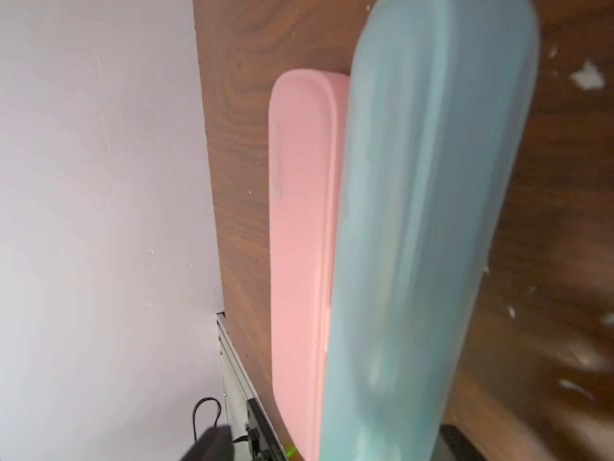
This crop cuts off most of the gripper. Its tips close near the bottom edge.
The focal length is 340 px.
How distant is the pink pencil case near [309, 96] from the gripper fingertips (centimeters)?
12.4
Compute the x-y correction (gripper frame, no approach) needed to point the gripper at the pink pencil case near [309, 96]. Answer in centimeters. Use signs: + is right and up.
(-0.3, 7.9)
